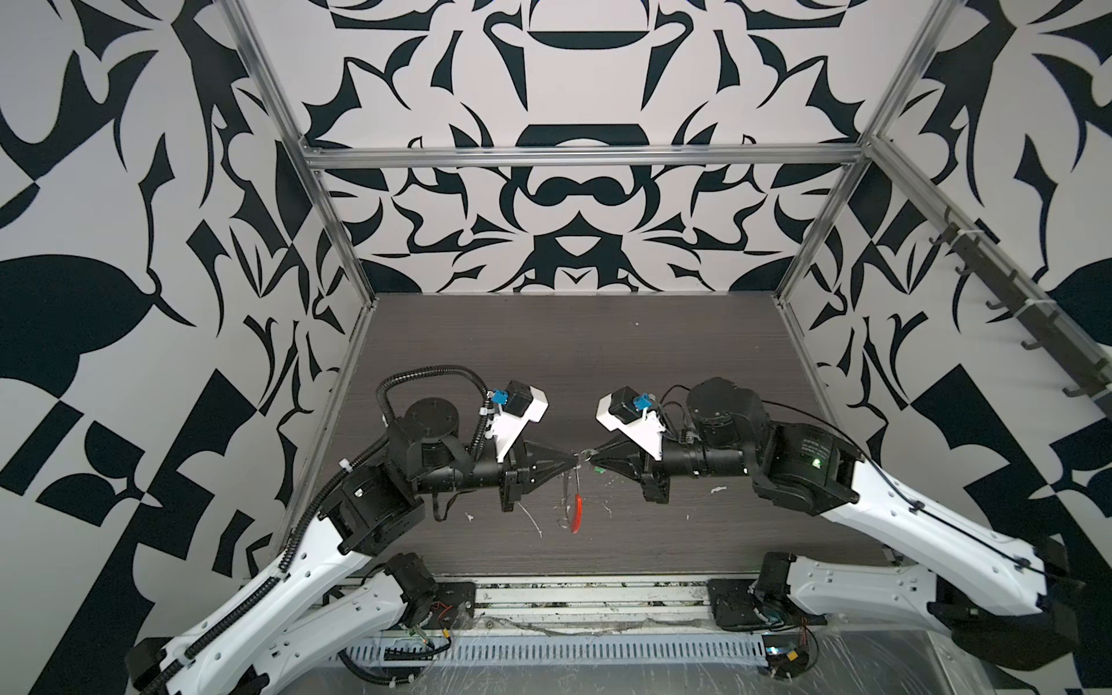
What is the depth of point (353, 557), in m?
0.45
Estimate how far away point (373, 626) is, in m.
0.59
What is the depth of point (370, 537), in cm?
44.1
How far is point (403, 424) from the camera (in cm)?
45.8
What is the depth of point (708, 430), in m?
0.45
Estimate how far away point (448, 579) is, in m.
0.78
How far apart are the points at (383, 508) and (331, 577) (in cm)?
8.3
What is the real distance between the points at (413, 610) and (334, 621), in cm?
12.3
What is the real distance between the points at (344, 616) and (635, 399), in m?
0.47
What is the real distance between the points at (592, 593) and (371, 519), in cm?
47.8
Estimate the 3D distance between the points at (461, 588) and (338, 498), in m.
0.40
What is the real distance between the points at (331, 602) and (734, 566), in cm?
65.3
